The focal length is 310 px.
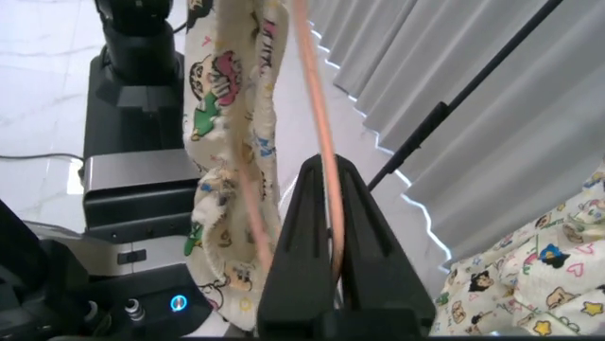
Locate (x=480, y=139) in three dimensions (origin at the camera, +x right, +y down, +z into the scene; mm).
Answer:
(779, -122, 1319)

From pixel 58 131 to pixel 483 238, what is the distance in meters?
1.761

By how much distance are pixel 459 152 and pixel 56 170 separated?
5.294 ft

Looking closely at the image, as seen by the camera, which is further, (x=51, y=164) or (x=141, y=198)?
(x=51, y=164)

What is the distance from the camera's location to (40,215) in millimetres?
922

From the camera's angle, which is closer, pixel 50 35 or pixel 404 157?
pixel 404 157

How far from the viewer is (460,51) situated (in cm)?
139.4

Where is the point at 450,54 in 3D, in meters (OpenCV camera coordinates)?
(0.702, -0.535, 1.432)

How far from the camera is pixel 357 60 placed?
1945mm

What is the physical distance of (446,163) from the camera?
4.774 feet

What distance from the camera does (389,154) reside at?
1802 millimetres

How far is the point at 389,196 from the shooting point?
1.613 metres

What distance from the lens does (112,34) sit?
395 millimetres

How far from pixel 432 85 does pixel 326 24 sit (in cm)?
111.9

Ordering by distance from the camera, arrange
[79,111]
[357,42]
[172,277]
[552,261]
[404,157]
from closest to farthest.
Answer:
1. [172,277]
2. [552,261]
3. [404,157]
4. [79,111]
5. [357,42]

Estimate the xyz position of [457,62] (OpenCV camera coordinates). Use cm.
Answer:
(72.3, -48.8, 141.2)

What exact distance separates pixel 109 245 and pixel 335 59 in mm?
2135

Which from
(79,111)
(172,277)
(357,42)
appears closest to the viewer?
(172,277)

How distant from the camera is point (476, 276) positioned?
71.1cm

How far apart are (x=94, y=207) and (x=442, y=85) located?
1.534 metres

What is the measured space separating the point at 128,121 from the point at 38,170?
2.874 feet

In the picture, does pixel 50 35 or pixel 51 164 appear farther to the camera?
pixel 50 35

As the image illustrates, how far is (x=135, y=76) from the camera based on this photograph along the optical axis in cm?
43.1
